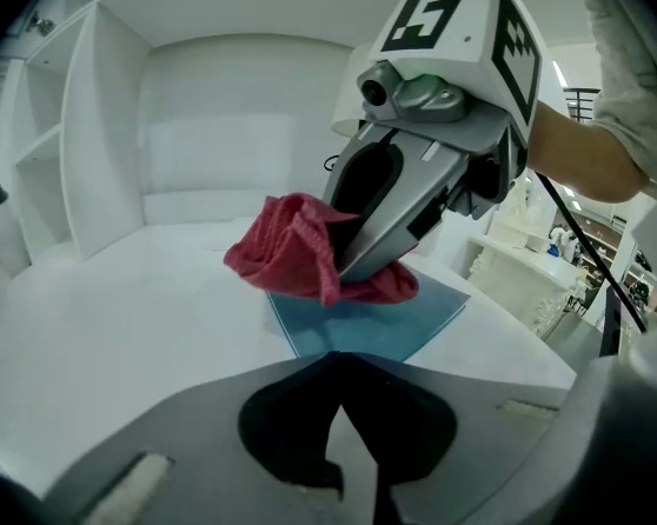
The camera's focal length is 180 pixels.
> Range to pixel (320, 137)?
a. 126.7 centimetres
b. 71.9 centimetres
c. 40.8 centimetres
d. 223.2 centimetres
c. 40.8 centimetres
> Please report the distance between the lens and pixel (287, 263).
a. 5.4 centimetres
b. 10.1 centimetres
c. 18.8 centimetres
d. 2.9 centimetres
b. 10.1 centimetres
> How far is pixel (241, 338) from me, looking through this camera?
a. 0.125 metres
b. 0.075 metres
a. 0.125 metres
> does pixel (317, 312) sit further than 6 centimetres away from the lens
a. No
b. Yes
b. Yes
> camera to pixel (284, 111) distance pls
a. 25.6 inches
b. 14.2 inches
b. 14.2 inches
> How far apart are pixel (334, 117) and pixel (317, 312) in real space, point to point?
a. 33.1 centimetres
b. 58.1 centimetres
a. 33.1 centimetres
